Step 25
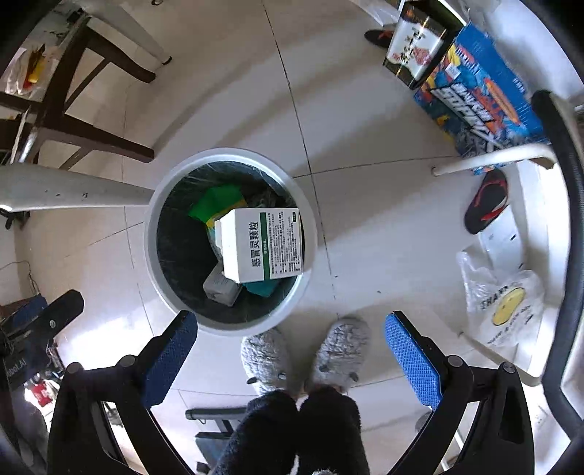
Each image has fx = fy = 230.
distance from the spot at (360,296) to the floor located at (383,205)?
23.0 cm
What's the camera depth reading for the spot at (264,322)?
27.8 cm
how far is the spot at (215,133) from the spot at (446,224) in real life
66.4 cm
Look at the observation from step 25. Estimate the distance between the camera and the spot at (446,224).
48.2 cm
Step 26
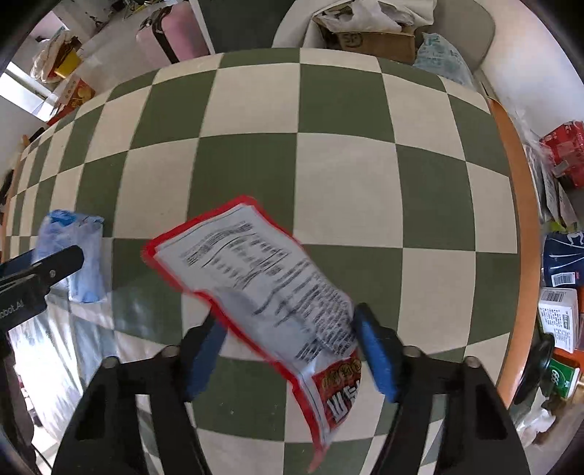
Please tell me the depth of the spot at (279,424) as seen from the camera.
13.7 cm
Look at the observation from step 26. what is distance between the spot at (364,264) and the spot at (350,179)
5.7 cm
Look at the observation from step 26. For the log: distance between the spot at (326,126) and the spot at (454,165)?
11.2 cm
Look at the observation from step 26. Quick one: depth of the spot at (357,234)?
14.1 cm
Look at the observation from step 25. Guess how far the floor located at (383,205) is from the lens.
50.1 cm
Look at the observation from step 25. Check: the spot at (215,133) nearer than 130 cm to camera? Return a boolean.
True
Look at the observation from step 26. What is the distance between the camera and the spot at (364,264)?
14.1 cm
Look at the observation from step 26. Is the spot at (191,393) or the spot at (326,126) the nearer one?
The spot at (191,393)
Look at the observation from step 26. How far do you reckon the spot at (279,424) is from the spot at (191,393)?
11.5 cm
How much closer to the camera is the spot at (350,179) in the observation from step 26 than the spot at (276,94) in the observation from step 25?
35.9 cm
